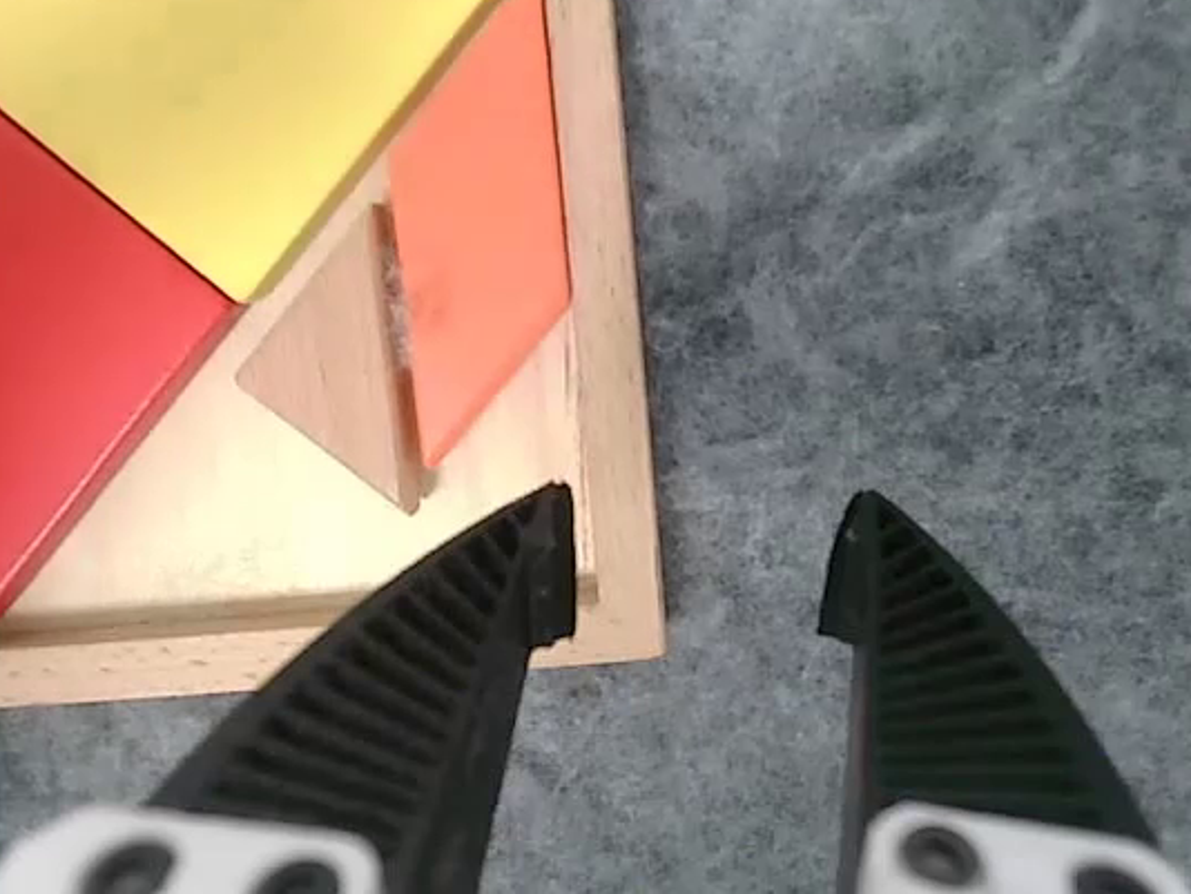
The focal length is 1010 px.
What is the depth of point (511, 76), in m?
0.157
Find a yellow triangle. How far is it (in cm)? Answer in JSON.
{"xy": [219, 72], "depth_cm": 15.7}
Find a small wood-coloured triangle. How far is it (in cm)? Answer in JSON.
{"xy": [344, 371], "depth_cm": 16.4}
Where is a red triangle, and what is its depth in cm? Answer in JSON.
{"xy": [41, 326], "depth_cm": 16.4}
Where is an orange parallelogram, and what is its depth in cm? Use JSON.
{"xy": [487, 235], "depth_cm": 16.0}
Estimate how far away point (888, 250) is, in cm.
16.4
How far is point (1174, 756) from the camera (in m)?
0.173
